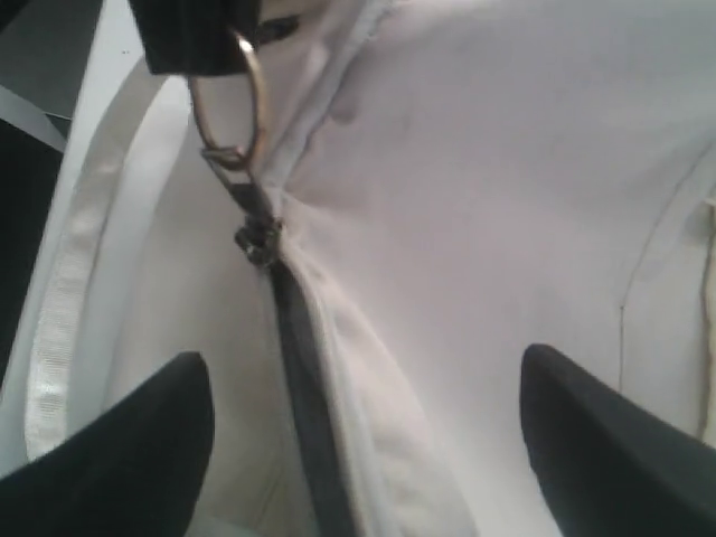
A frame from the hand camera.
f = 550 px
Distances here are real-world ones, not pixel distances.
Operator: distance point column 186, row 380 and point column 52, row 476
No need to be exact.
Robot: 3 centimeters
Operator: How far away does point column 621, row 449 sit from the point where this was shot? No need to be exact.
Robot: 8 centimeters
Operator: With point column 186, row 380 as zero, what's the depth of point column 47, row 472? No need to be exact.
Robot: -3 centimeters
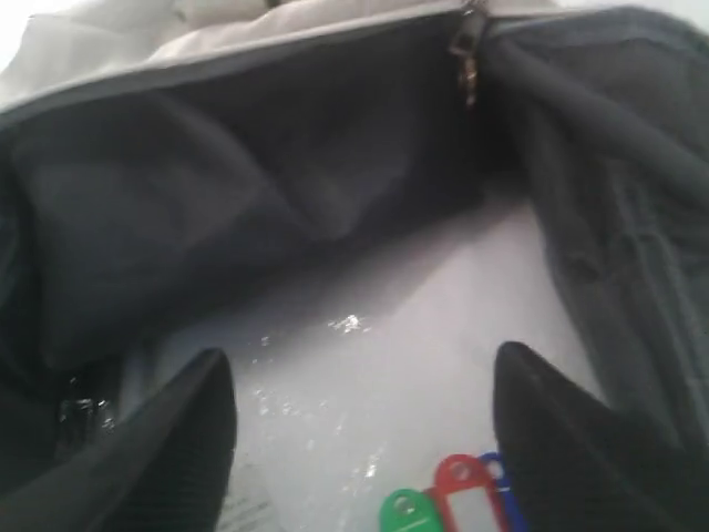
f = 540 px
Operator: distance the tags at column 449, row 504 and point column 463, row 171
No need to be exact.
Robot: 15 centimeters
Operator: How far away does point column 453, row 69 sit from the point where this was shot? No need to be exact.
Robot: 23 centimeters
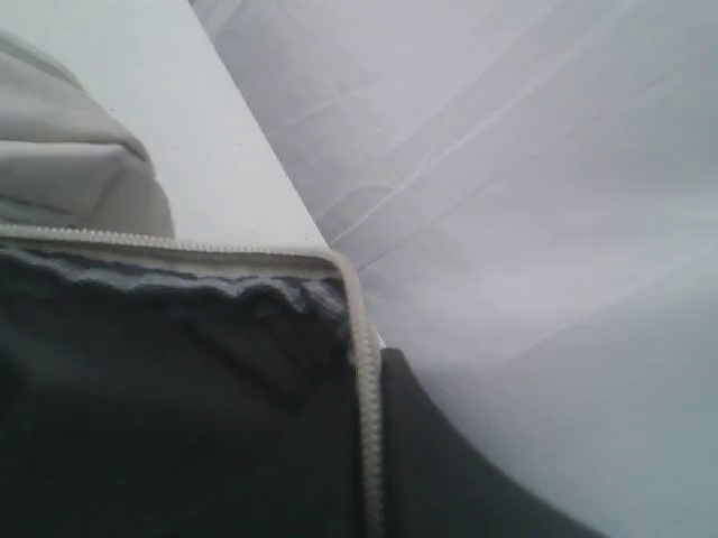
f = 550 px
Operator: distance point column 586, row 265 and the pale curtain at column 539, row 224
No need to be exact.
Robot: 6 centimeters
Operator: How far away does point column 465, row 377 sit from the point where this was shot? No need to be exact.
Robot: 64 centimeters
